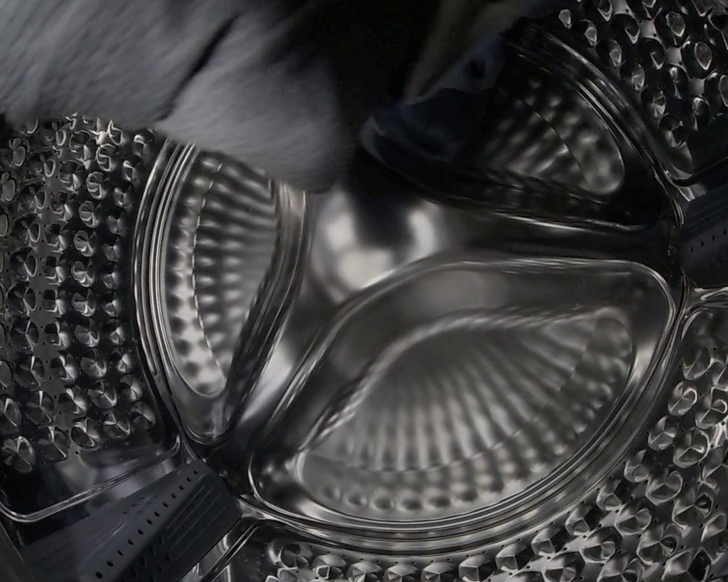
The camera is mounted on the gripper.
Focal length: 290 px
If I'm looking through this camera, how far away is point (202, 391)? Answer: 0.243 m
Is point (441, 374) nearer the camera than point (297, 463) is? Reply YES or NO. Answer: YES
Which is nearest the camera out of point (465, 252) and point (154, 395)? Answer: point (465, 252)
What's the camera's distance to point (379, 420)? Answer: 0.214 m
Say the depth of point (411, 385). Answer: 0.202 m
